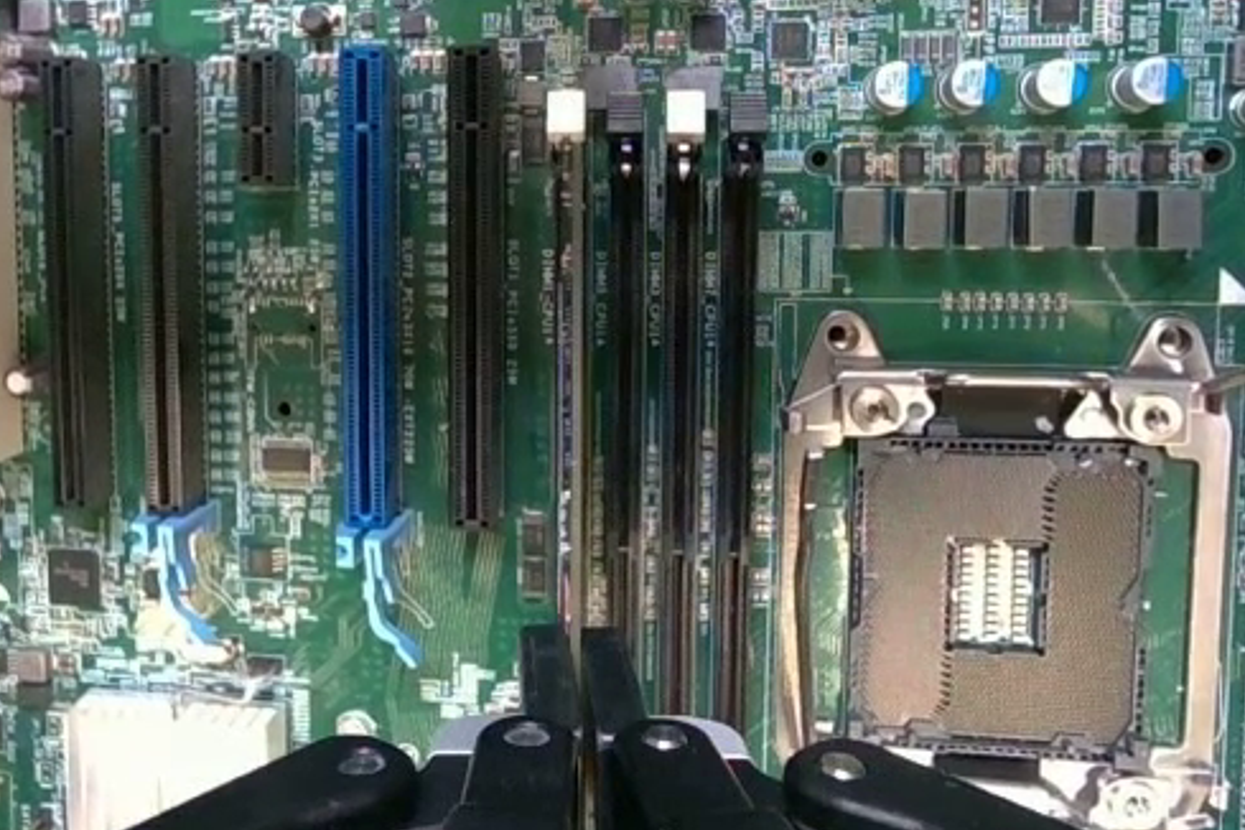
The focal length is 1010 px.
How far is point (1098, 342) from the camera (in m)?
0.178
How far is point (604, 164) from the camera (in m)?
0.188
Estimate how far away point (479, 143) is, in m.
0.186
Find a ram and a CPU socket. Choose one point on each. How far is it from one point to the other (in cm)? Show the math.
Ram: at (566, 395), depth ≈ 19.0 cm
CPU socket: at (1004, 576), depth ≈ 18.2 cm
Offset in the image plane ≈ 8.6 cm
Depth offset = 19.0 − 18.2 = 0.8 cm
Total distance = √(offset in the image plane² + depth offset²) = √(8.6² + 0.8²) = 8.6 cm
